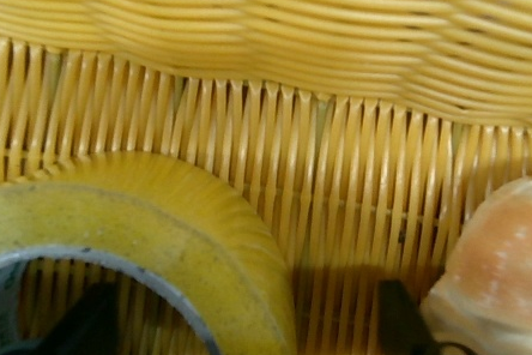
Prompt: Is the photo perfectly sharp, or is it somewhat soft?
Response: The photo is somewhat soft and grainy rather than perfectly sharp.

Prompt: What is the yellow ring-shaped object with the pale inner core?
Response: It looks like a roll of tape.

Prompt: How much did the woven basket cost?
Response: The photo can't show what the basket cost, so I can't tell.

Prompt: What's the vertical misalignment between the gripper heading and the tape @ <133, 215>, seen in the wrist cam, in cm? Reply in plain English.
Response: Relative to where the jaws point in the wrist view, the tape @ <133, 215> is 4.4 cm up.

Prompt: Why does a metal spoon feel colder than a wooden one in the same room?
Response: Metal conducts heat away from your hand faster than wood does.

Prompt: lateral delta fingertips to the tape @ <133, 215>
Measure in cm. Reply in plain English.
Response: Measured left/right from the fingertips, the tape @ <133, 215> sits 2.3 cm left.

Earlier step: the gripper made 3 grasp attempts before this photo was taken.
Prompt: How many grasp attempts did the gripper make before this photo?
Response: The gripper made 3 grasp attempts.

